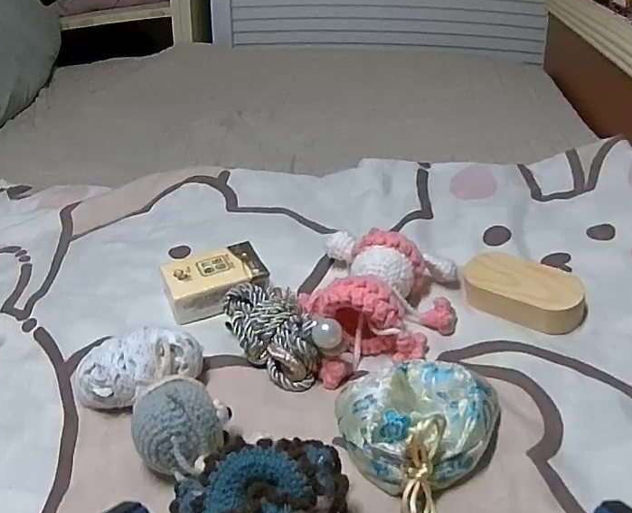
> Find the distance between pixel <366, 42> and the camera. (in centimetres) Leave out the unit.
120.0
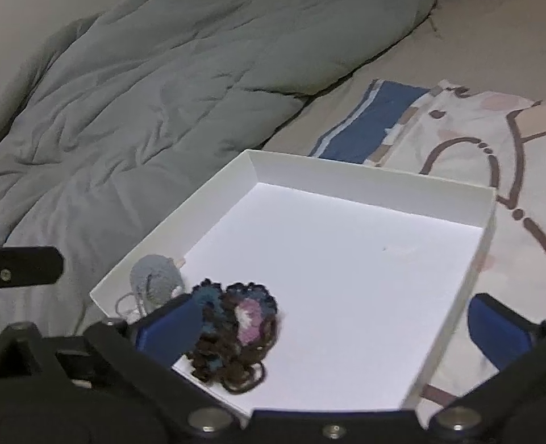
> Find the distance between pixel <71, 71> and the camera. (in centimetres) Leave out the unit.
67.8
